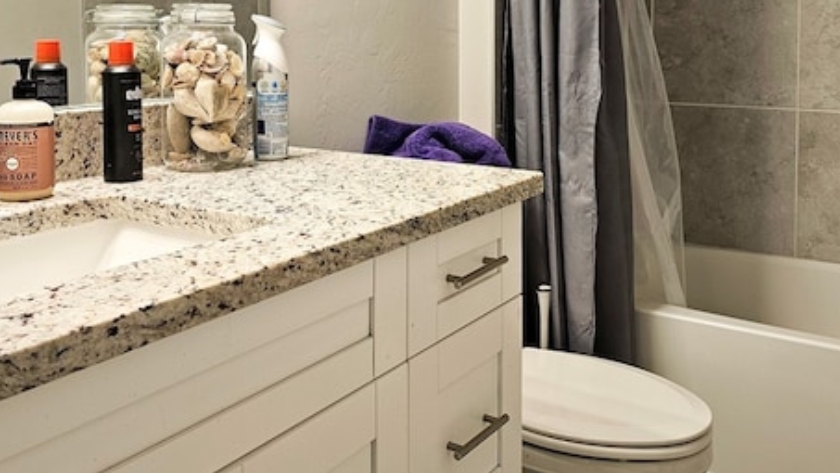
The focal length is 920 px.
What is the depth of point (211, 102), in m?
1.350
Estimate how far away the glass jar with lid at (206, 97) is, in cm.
137.5
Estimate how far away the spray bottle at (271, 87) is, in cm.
147.5
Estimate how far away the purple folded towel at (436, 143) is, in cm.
180.7
